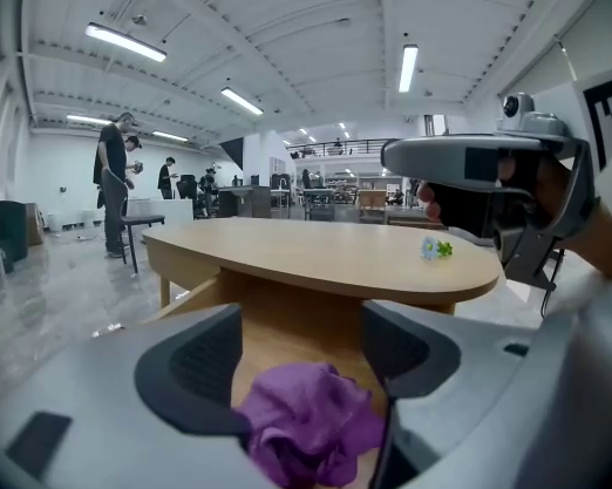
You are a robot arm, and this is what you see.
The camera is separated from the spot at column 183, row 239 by 0.36 meters.
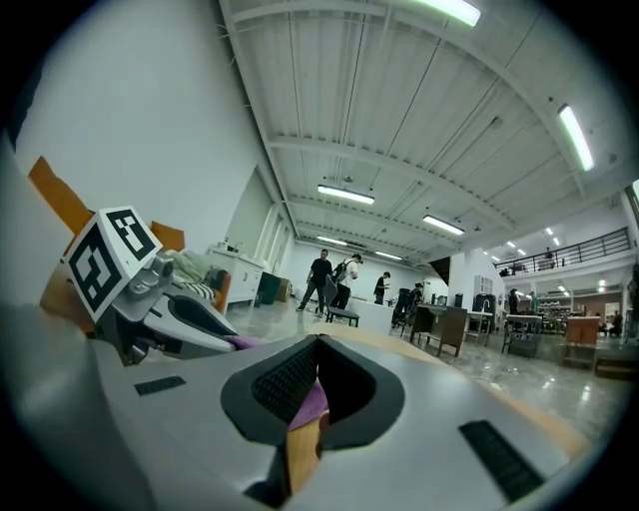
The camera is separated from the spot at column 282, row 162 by 2.77 meters.
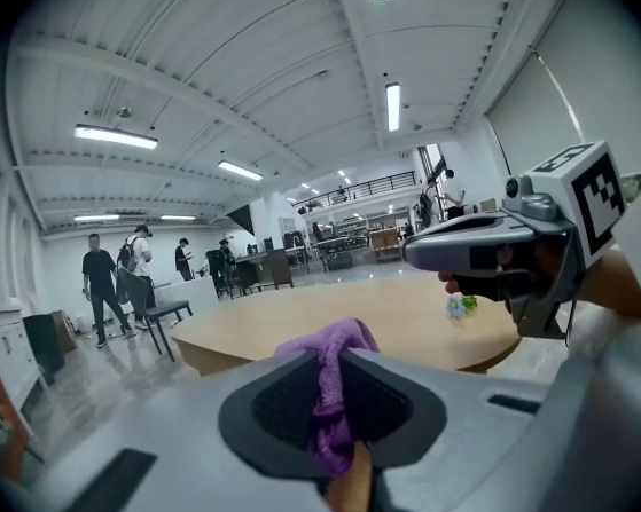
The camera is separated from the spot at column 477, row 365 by 0.12 meters.
